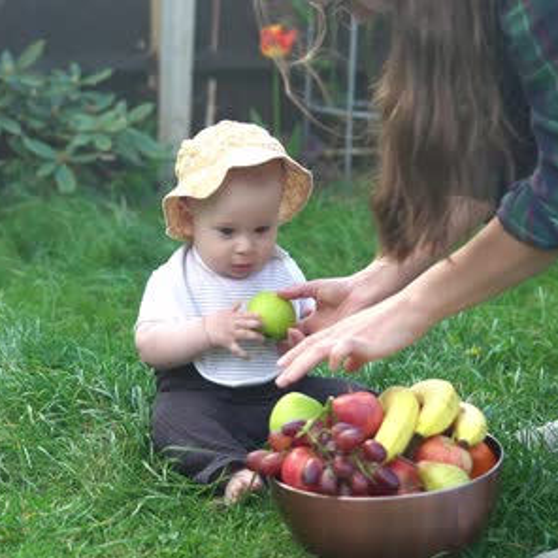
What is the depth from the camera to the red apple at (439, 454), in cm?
236.7
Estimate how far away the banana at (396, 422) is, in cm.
235.9
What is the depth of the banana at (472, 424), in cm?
241.6
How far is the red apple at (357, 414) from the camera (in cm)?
237.9
